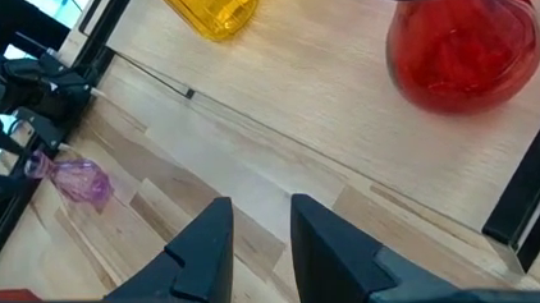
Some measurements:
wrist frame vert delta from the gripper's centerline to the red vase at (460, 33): 3.8 centimetres up
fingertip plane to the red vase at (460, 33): 7.8 centimetres
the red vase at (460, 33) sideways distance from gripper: 8.6 centimetres right
